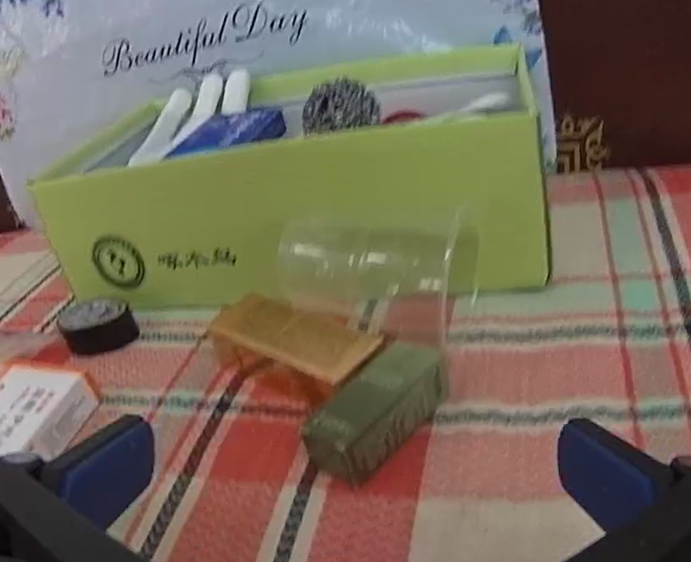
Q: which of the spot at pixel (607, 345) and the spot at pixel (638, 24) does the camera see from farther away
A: the spot at pixel (638, 24)
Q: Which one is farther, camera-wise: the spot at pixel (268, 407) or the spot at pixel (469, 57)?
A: That would be the spot at pixel (469, 57).
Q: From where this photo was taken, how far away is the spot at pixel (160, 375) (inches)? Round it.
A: Its depth is about 12 in.
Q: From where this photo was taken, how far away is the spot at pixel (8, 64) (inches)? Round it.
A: Its depth is about 19 in.
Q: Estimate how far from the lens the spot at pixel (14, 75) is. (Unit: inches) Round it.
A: 19 in from the camera.
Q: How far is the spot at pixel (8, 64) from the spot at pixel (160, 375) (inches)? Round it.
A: Roughly 14 in.
